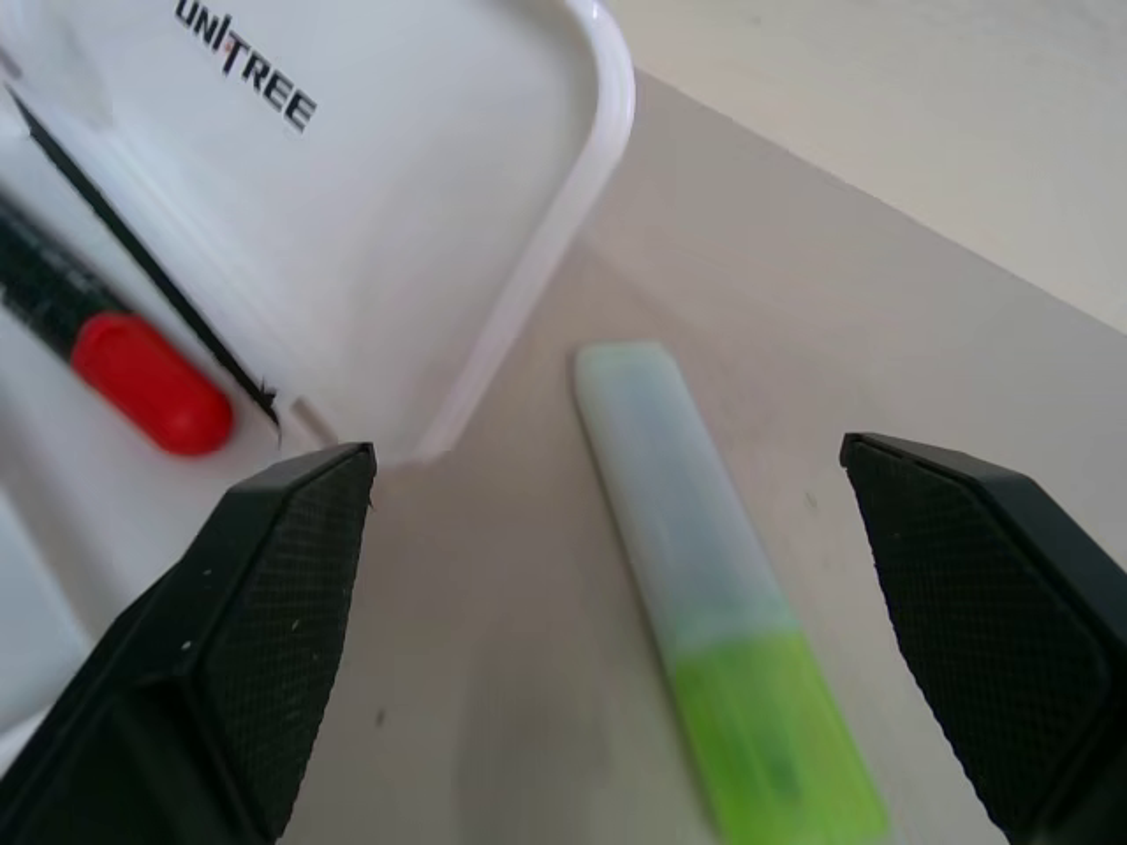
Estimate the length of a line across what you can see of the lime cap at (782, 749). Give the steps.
Physical size: about 2.7 cm
Opposite edges: (701, 782), (845, 724)
Size in the image = sqrt((845 - 701)^2 + (782 - 724)^2) = 155 px
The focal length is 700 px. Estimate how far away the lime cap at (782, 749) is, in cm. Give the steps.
Depth = focal length * physical size / size in the image = 700 * 2.7 / 155 = 12.2 cm
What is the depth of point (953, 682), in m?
0.07
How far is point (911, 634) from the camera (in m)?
0.08
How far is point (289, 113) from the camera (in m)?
0.14
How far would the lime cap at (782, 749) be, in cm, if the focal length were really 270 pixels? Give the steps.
Depth = focal length * physical size / size in the image = 270 * 2.7 / 155 = 4.7 cm
